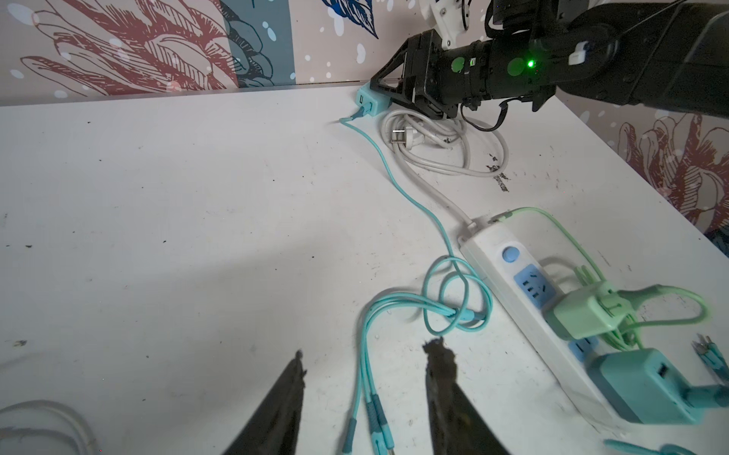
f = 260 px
Can you tell how far pixel (389, 196) is from the camera in centimeters? Return JSON.
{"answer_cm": 31.2}
Give the 3D distance separating pixel (253, 391) and pixel (328, 331). Report lengths in centimeters. Return JSON.
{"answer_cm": 6.8}
Distance of pixel (253, 391) from the lens in centimeters? Return JSON.
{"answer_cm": 19.2}
Compute the depth of pixel (214, 418) in camera coordinates. Report lengths in centimeters. Return JSON.
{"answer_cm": 18.0}
Does the gap between the lens and pixel (568, 33) exceed 10 centimeters? Return JSON.
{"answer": true}
Pixel (242, 245) is how far from pixel (389, 196) in centimeters? Return JSON.
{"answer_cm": 17.0}
What's the distance between pixel (214, 418) and pixel (117, 308) in centimeters? Return JSON.
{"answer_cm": 11.4}
